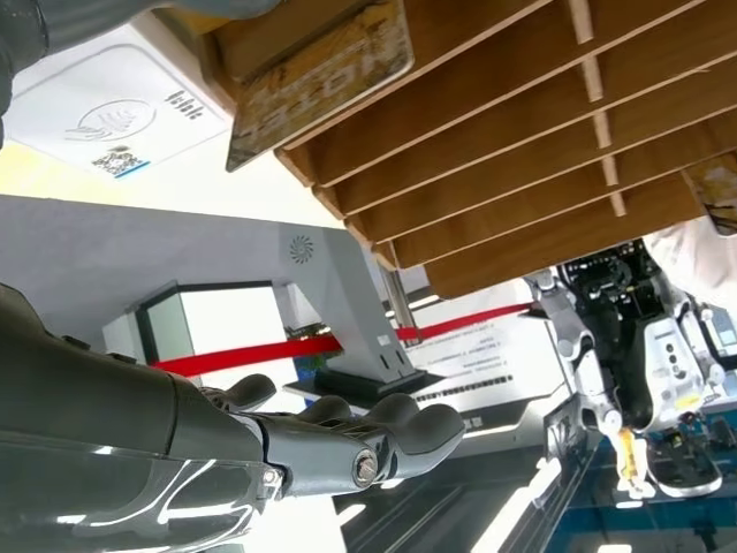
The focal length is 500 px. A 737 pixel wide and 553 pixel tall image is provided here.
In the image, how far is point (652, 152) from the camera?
0.213 m

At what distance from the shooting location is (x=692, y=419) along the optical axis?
1973 millimetres

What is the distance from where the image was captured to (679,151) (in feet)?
0.688

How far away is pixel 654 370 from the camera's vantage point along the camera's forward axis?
1.874m

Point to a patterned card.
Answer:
[320, 75]

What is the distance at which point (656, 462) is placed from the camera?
1913mm

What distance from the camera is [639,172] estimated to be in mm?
214
